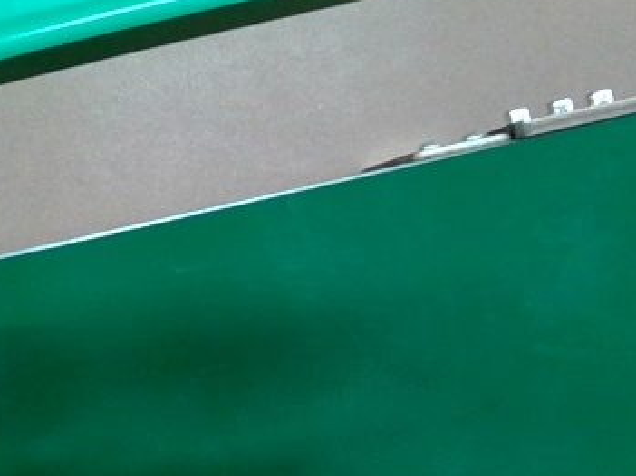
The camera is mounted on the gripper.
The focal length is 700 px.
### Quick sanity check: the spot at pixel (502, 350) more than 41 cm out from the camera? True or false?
false

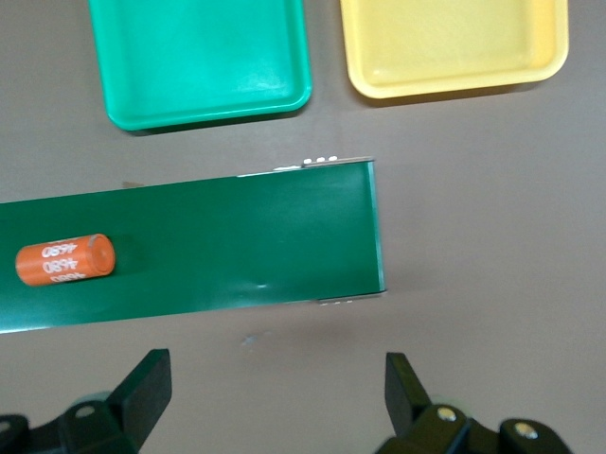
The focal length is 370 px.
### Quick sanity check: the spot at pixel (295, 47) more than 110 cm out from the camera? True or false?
false

